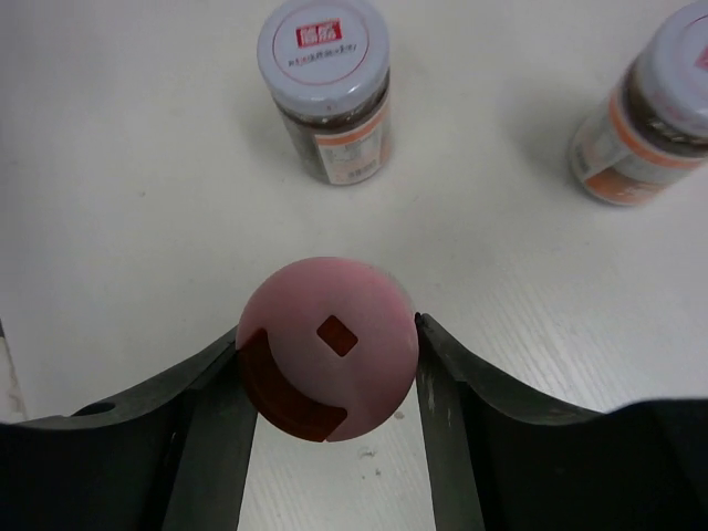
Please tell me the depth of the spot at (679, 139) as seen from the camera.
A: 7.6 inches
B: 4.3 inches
A
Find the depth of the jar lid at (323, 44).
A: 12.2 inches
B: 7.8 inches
B
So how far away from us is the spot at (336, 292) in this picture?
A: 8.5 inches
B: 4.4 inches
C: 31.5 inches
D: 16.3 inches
B
